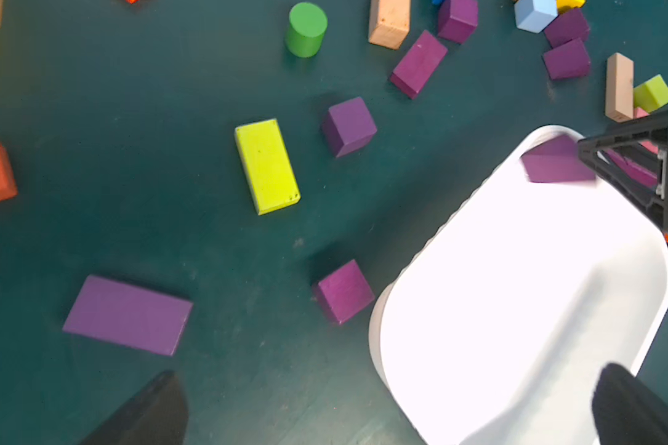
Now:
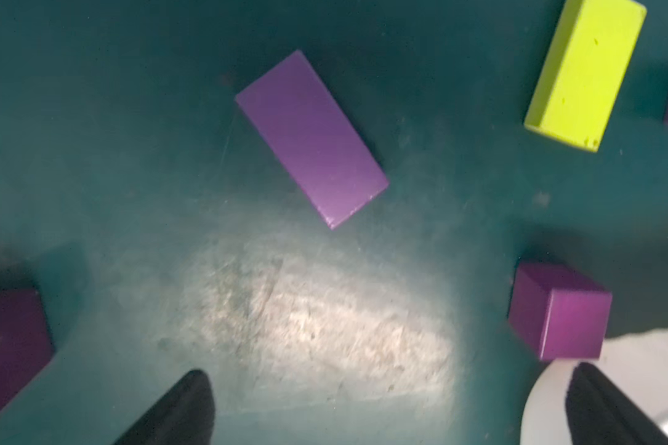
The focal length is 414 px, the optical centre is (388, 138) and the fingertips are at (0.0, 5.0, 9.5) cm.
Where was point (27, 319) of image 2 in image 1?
out of view
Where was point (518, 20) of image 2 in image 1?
[217, 168]
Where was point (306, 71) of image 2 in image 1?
[101, 282]
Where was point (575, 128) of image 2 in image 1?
[280, 196]
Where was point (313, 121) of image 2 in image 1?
[123, 305]
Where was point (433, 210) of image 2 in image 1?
[238, 297]
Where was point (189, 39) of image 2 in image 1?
[15, 319]
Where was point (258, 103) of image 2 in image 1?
[80, 321]
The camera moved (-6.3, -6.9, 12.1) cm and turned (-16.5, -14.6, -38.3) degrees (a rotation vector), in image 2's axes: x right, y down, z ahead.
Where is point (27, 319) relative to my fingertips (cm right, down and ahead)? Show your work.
Match in image 1: out of view, so can't triangulate
Estimated depth ≈ 15.3 cm
Right of the camera ≈ -13.4 cm
Down from the camera ≈ 6.2 cm
From the fingertips = (right, down, depth) - fingertips = (-13.4, 6.2, 15.3) - (0.0, 5.0, 9.5) = (-13.4, 1.2, 5.8) cm
Between the fingers? no
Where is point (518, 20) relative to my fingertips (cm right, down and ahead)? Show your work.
Match in image 1: (217, 168)
Lens distortion: small
With the camera's turn undone = (217, 168) rotated by (16.5, 14.6, 38.3) degrees = (375, -21)
Shift in x = 375 - 518 = -143 px
Pixels from centre = 375 - 388 = -13 px
Depth = (focal length * move right - pixels from centre * move ahead) / shift = (414 * (-6.3) - (-13) * 12.1) / (-143) = (-2608.2 - (-157.3)) / (-143) = -2450.9 / (-143) = 17.1 cm
Right of the camera ≈ 5.4 cm
Down from the camera ≈ -4.6 cm
From the fingertips = (right, down, depth) - fingertips = (5.4, -4.6, 17.1) - (0.0, 5.0, 9.5) = (5.4, -9.6, 7.6) cm
Between the fingers? no
